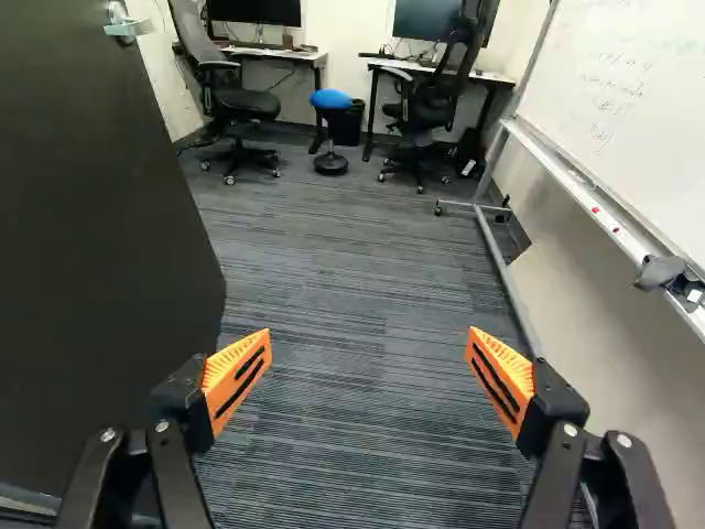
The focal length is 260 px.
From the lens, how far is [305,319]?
4.029ft

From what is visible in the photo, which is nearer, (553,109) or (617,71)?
(617,71)

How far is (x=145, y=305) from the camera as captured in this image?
0.575m

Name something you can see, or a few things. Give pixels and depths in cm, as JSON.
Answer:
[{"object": "whiteboard", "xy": [617, 89], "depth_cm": 81.4}, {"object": "blue stool", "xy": [332, 99], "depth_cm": 191.3}]

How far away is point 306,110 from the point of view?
9.496 ft

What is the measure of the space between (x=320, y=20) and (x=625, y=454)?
3.315 metres

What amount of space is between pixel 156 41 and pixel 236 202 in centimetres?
150.1

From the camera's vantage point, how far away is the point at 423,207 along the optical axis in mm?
2055

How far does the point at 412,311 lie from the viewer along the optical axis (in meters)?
1.317

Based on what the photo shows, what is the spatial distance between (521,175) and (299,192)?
1.653 metres

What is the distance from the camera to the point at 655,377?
2.359 ft

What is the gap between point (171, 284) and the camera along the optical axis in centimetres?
70.5

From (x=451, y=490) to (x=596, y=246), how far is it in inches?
41.04

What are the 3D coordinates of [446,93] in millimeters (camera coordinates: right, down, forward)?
(588, -1275, 1816)

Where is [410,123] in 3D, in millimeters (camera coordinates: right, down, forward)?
(363, -1151, 1978)

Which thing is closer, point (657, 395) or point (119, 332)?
point (119, 332)

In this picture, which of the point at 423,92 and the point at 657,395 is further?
the point at 423,92

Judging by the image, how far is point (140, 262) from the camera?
0.558 meters
